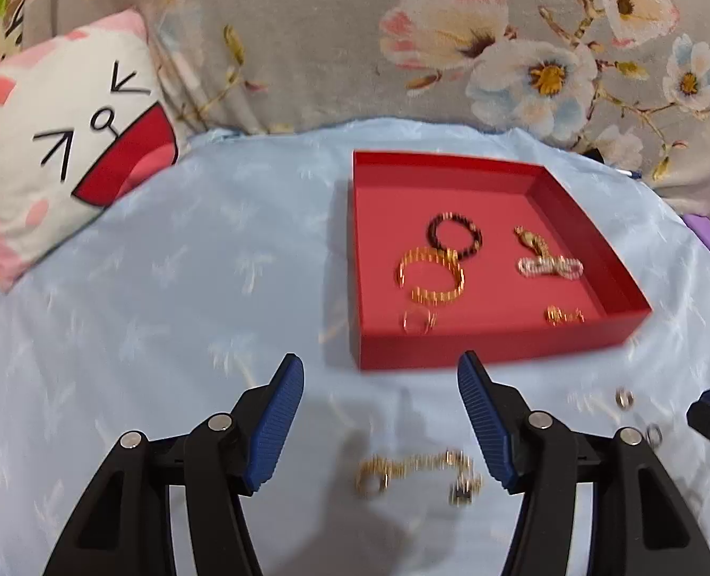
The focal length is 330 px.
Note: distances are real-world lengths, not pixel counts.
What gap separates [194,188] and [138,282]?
15.1cm

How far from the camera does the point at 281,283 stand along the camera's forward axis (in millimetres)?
269

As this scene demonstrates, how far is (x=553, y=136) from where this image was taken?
1.471ft

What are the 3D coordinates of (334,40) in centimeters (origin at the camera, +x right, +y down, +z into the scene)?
(-3.7, -34.7, 36.3)

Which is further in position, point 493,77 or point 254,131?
point 254,131

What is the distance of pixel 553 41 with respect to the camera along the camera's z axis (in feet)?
0.990

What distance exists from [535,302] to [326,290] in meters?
0.183

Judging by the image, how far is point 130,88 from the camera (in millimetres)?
313

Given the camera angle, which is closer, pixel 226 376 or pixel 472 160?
pixel 226 376

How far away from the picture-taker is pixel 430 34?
0.342m

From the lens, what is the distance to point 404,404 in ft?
0.648

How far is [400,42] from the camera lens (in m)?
0.358

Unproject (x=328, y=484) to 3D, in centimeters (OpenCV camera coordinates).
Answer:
(-1.7, 11.1, 16.0)

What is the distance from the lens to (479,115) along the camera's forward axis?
445 millimetres

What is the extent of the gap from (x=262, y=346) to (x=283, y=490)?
10.3 cm

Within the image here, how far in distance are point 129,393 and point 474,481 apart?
0.236 m

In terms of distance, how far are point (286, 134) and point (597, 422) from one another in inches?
21.65

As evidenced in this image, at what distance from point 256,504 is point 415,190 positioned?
348 millimetres

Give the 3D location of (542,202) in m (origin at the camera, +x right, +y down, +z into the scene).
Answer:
(0.234, -0.106, 0.353)

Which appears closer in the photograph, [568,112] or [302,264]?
[302,264]

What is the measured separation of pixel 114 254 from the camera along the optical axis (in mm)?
290

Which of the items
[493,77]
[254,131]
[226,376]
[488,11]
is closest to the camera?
[226,376]

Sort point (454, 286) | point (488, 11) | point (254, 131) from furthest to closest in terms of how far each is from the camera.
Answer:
point (254, 131), point (488, 11), point (454, 286)
